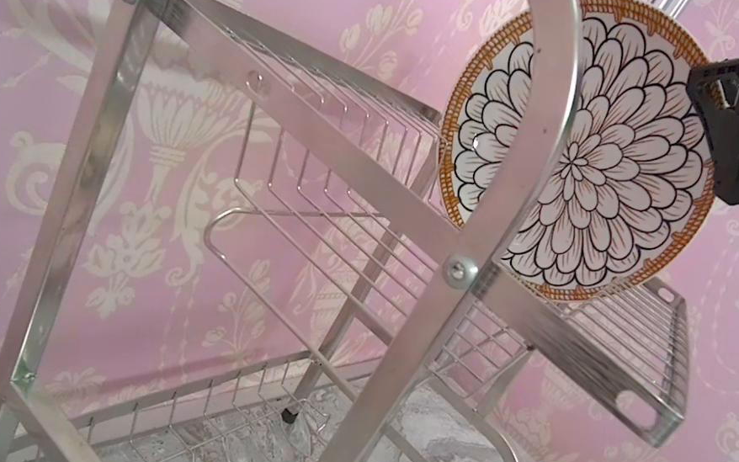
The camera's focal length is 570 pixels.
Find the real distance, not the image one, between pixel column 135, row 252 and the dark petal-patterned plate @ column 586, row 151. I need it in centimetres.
34.0
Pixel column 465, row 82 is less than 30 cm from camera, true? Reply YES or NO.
NO
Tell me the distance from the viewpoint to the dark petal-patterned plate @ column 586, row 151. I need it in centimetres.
42.2
